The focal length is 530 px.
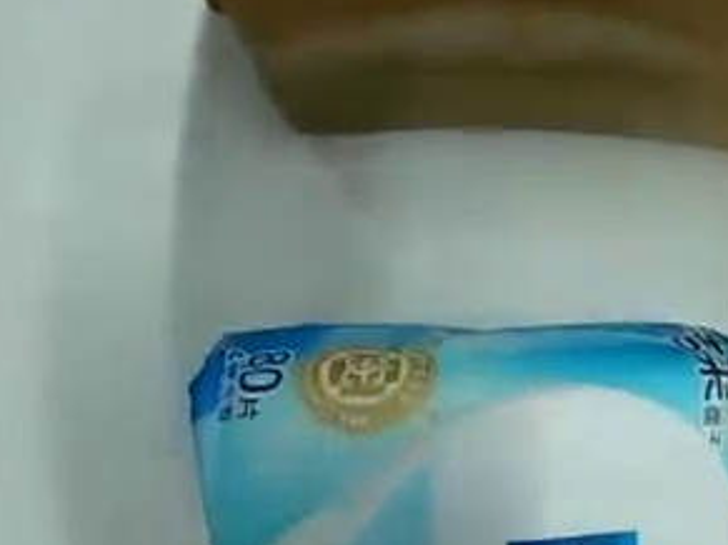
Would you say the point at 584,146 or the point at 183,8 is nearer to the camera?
the point at 584,146

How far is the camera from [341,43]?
0.273 ft

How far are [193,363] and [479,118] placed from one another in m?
0.087

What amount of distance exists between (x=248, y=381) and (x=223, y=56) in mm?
101

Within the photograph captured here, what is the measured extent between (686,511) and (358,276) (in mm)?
84

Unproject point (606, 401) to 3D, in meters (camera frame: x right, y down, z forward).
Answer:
(0.030, 0.015, 0.059)

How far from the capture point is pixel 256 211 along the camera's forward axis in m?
0.125

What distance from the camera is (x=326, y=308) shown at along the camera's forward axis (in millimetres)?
119

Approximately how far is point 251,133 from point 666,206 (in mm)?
104

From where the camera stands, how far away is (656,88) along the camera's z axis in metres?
0.089

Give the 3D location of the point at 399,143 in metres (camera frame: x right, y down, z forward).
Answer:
(0.007, -0.031, 0.124)

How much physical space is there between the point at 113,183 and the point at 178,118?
0.024 m

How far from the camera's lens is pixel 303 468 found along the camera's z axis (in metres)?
0.063

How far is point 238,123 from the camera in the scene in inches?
5.13

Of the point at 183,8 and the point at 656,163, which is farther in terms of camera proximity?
the point at 183,8

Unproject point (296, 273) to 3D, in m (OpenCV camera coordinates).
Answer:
(-0.016, 0.000, 0.122)

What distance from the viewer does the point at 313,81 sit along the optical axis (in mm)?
97

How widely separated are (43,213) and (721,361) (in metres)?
0.166

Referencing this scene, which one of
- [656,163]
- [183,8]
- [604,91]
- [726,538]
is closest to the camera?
[726,538]

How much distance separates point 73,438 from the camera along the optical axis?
0.123m

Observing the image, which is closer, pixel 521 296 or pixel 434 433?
pixel 434 433

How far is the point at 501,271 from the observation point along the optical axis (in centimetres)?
11.6

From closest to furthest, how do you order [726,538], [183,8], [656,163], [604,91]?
[726,538] → [604,91] → [656,163] → [183,8]
